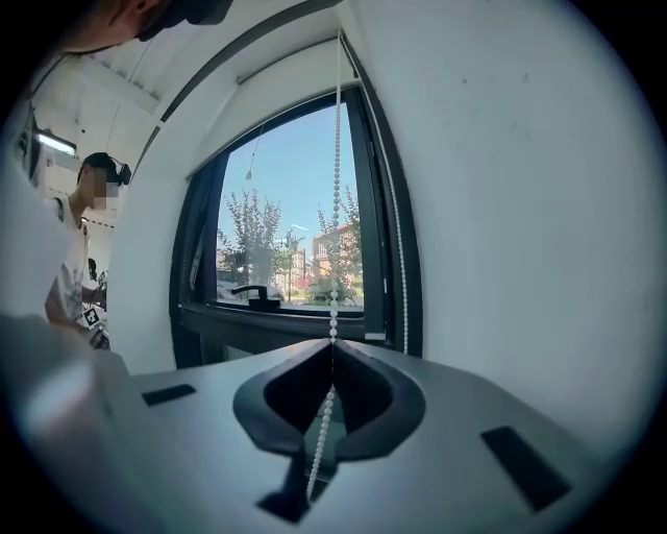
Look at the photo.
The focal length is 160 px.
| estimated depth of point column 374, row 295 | 23.7 cm |
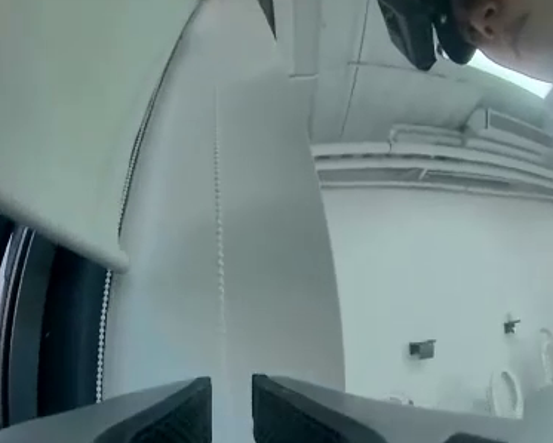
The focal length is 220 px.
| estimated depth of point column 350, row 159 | 183.1 cm |
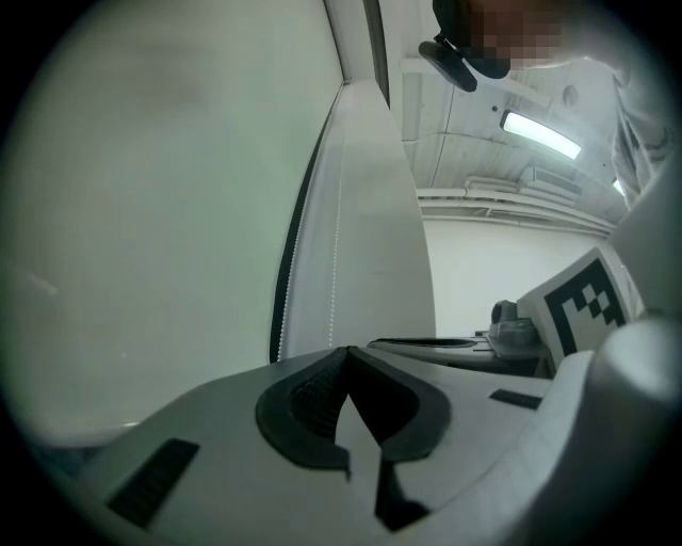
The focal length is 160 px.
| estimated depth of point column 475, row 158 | 123.8 cm |
